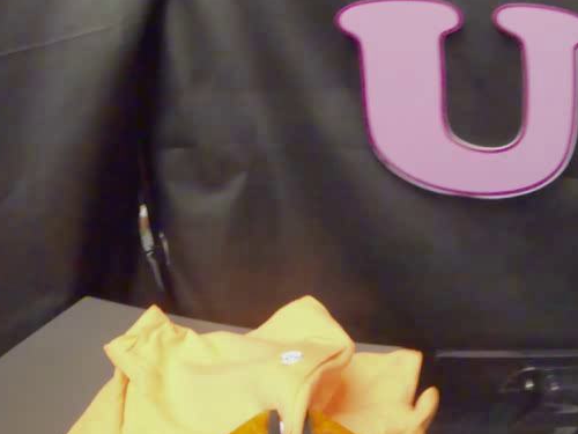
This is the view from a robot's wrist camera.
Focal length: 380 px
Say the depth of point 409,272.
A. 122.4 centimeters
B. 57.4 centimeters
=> B
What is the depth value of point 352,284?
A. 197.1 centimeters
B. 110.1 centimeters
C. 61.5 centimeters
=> C
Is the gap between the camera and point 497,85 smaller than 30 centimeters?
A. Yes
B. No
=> B
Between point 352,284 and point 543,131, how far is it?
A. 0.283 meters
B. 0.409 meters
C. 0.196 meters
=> B
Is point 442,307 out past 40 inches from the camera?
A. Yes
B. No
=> B
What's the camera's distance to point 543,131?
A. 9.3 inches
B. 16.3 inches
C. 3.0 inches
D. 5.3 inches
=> B
